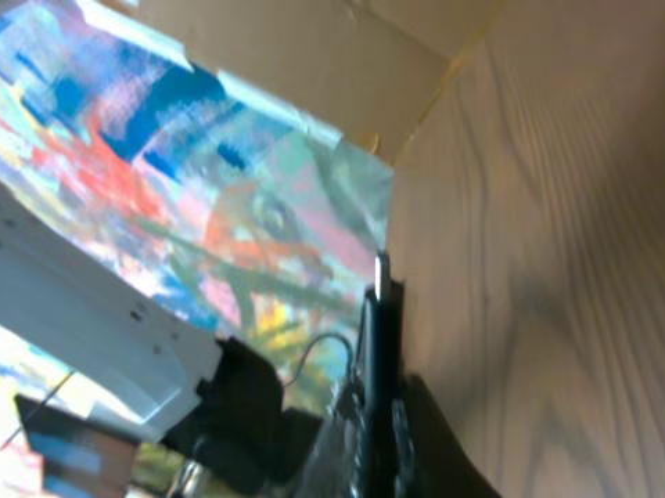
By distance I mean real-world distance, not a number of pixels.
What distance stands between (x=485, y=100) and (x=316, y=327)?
28.29 inches

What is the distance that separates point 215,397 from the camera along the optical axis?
1.065 ft

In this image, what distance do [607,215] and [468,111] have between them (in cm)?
32.7

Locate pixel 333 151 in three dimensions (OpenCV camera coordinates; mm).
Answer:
(3, -175, 810)

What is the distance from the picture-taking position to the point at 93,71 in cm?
79.4

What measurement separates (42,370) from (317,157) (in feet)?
3.802

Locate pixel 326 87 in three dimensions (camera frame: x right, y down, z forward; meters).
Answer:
(-0.008, -0.260, 0.726)

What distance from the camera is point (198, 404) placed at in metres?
0.318

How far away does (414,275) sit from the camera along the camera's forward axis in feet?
1.542

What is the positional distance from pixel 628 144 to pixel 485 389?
0.170 m

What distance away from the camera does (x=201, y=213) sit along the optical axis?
0.947 m

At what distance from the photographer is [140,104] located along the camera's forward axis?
0.818 meters

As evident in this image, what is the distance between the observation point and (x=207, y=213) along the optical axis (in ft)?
3.101

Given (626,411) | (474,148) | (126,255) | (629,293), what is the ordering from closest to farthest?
1. (626,411)
2. (629,293)
3. (474,148)
4. (126,255)

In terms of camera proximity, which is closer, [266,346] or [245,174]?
[245,174]

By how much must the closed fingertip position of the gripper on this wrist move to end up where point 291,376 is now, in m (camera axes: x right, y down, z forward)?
(-0.115, 0.312, 1.138)

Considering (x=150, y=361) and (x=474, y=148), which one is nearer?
(x=150, y=361)

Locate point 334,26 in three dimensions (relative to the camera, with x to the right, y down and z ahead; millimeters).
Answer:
(4, -330, 665)

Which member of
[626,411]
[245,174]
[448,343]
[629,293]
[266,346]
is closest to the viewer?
[626,411]

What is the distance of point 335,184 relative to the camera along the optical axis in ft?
2.776

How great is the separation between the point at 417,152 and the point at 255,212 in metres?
0.384

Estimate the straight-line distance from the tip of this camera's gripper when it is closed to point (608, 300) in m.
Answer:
0.176

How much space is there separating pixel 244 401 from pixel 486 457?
6.87 inches

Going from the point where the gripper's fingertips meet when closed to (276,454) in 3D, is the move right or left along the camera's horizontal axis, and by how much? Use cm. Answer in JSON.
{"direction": "left", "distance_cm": 4.9}

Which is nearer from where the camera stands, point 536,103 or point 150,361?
point 150,361

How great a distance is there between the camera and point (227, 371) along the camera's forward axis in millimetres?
338

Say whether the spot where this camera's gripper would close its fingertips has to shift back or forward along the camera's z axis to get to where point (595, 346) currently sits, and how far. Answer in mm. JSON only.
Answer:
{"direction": "forward", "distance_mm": 115}
